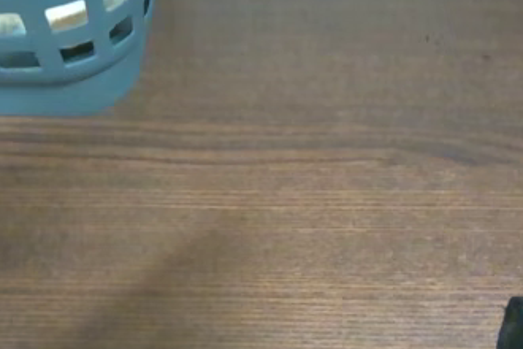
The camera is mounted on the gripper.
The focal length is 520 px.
- Work out how far left or right the basket at pixel x=56, y=67 is from the claw.
- 9.1 centimetres left to line up with the basket at pixel x=56, y=67.
- Distance from the jaw tips to the basket at pixel x=56, y=67 along the approach axis?
- About 17.5 centimetres, forward only.
